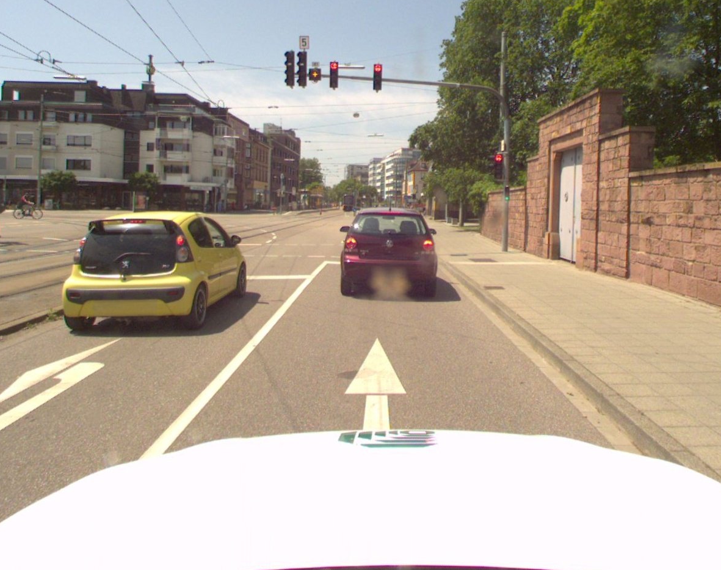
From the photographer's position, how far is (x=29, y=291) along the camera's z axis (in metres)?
10.1

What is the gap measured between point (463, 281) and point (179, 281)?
6.09 m

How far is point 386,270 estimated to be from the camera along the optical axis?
954 cm

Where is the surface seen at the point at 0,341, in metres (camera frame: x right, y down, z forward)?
(-3.98, 0.59, 6.85)

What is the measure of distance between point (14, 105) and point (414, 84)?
6650 cm

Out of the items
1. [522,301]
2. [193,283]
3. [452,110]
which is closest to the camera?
[193,283]

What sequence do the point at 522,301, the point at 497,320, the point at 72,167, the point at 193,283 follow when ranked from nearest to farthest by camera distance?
the point at 193,283 → the point at 497,320 → the point at 522,301 → the point at 72,167

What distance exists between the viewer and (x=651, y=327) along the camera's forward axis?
6.69 meters

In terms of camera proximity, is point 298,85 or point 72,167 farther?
point 72,167

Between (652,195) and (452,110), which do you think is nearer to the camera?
(652,195)

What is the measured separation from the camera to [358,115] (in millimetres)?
45367

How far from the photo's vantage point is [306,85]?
18.2m

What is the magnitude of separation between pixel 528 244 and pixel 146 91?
229 ft

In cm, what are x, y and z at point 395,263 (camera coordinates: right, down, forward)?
(57, -36, 959)

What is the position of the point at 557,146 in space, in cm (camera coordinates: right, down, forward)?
(524, -363, 1524)

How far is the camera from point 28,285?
10820mm

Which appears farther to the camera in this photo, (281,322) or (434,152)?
(434,152)

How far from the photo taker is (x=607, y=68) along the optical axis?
1742cm

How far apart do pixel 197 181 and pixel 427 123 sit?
48496 millimetres

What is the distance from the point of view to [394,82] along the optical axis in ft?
60.9

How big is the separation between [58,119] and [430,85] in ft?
211

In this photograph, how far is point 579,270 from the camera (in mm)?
12678

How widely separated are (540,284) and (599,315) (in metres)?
2.92
